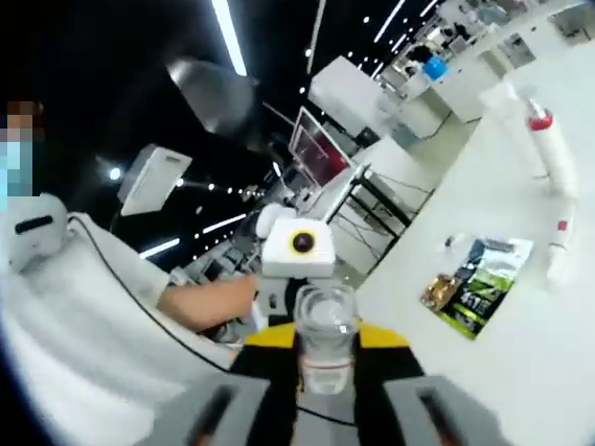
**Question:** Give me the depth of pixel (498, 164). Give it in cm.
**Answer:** 31.0 centimetres.

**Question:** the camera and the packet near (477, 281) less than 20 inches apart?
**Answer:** Yes.

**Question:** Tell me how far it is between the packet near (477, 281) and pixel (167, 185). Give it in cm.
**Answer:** 337.8 centimetres.

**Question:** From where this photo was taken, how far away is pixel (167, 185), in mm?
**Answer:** 2750 millimetres.

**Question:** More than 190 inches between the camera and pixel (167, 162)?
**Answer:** No.

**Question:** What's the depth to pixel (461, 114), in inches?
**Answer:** 80.5 inches.

